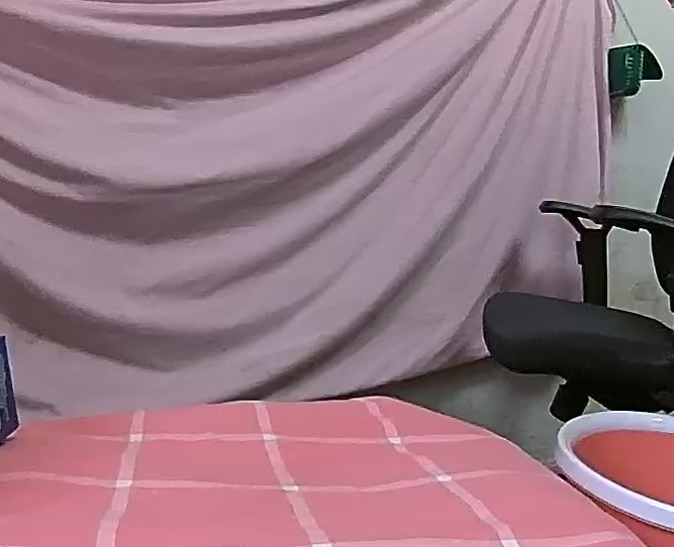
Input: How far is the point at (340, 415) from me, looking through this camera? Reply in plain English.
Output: From the viewpoint of this photo, the point at (340, 415) is 53.1 cm away.
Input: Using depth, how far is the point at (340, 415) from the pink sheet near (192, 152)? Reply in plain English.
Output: The actual distance between the point at (340, 415) and the pink sheet near (192, 152) is close to 78.2 cm.
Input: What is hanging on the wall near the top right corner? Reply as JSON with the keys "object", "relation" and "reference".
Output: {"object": "green plastic item", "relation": "hanging on", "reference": "wall"}
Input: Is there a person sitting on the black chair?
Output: No, nobody can be seen sitting on the chair.
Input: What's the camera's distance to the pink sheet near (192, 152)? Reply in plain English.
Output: The camera sees the pink sheet near (192, 152) at a depth of 116.6 cm.
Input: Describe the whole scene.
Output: A surface covered with a pink cloth with pale checked lines fills the foreground, with part of a blue object at the left edge. Behind it, a large draped pinkish-mauve cloth covers most of the background. On the right are a black chair with an armrest, a round reddish-orange container with a white rim, and a green item hanging on a pale wall.
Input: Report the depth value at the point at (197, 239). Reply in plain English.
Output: In camera coordinates, the point at (197, 239) has a depth of 119.4 cm.
